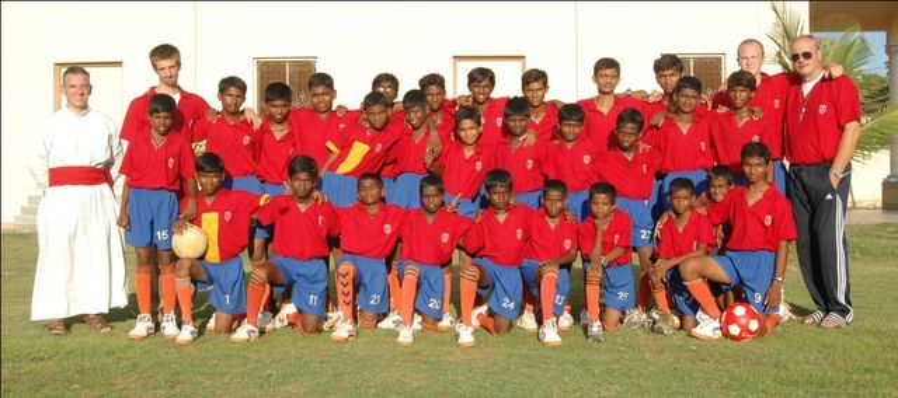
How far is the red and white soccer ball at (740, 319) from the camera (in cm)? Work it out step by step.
Opposite edges: (720, 321), (761, 321)
True span ≈ 28.4 cm
Span in the image = 761 - 720 = 41 px
Focal length ≈ 810 px
Depth = focal length × true span / span in the image = 810 × 28.4 / 41 = 561.1 cm
